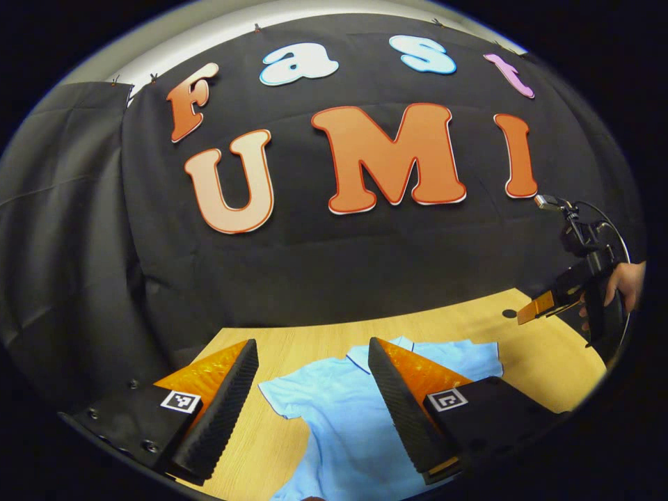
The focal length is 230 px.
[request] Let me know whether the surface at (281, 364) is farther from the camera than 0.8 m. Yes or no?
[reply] No
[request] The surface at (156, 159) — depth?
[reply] 0.54 m
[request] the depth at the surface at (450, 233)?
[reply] 0.56 m
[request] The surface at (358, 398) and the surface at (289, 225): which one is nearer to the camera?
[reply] The surface at (358, 398)
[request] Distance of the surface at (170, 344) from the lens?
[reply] 0.62 m
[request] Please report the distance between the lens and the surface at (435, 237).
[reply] 0.58 m
